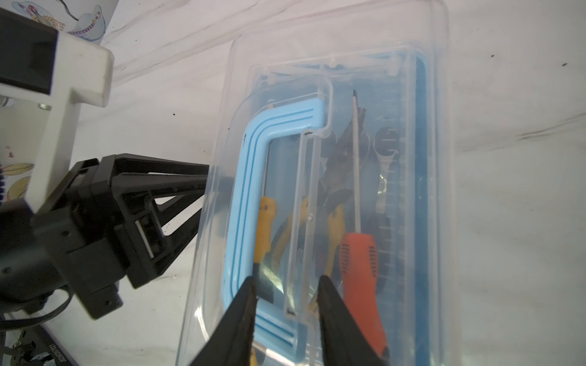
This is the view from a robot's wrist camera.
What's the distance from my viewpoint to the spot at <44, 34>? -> 4.0 in
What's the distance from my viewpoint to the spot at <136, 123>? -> 14.7 in
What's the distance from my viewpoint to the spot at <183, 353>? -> 9.9 in
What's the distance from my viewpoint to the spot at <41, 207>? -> 4.4 in
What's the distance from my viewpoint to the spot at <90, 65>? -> 4.5 in
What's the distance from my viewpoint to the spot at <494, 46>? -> 8.1 in
